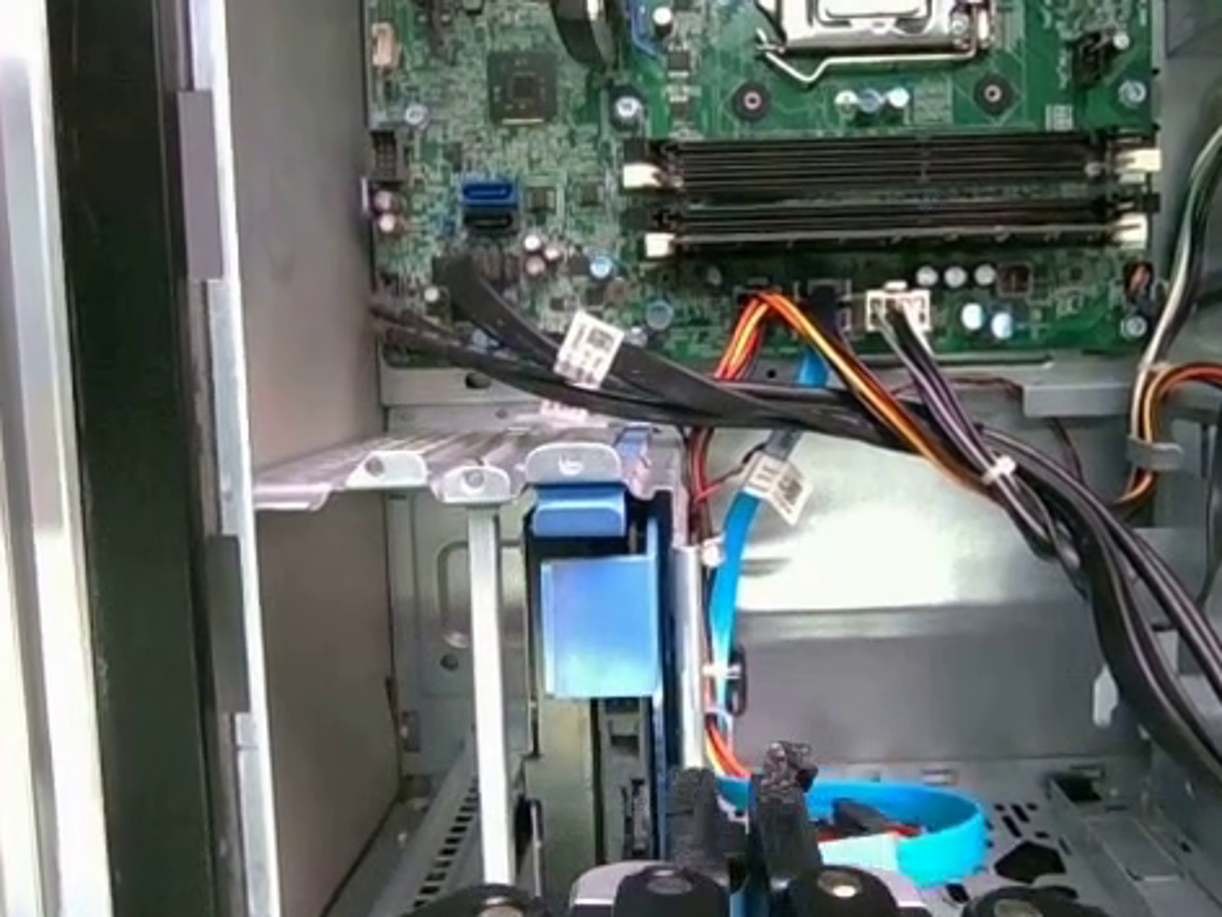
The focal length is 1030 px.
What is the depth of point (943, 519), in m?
0.346
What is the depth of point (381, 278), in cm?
32.1
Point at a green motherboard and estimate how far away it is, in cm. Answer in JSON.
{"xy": [866, 73], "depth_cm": 31.8}
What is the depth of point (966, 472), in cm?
27.2
